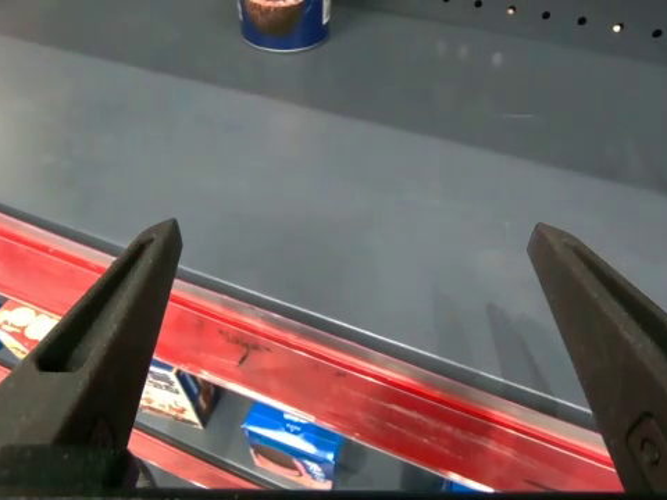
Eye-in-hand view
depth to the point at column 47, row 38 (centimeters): 30.2
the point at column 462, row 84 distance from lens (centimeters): 27.2
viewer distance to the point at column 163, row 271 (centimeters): 10.7
